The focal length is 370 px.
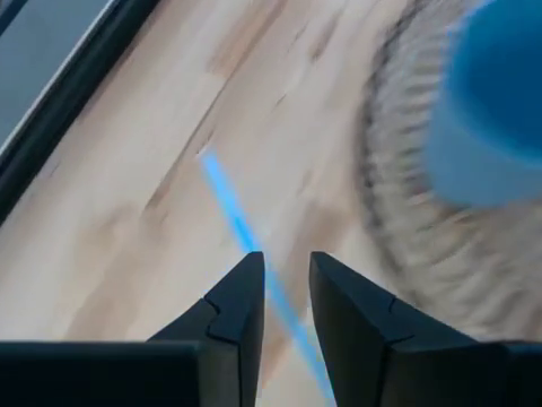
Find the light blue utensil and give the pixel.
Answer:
(247, 244)

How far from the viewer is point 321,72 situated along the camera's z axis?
27.2 cm

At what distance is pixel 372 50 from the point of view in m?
0.27

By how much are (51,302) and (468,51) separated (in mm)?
284

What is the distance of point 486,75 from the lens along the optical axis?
6.22 inches

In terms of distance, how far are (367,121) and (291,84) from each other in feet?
0.21

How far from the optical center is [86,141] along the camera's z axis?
0.28 metres

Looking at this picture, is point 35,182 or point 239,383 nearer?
point 239,383

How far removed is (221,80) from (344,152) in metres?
0.11

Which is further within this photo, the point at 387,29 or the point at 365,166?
the point at 387,29

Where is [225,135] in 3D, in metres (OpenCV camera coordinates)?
(-0.034, -0.050, 0.267)

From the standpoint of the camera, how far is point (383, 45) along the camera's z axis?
26.7 centimetres

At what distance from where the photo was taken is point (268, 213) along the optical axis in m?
0.25

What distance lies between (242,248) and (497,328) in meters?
0.16

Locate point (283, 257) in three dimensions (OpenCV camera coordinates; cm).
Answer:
(0.8, 3.5, 23.8)

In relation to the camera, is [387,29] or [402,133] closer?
[402,133]

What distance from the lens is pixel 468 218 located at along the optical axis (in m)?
0.23

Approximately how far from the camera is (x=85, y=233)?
25.8 cm
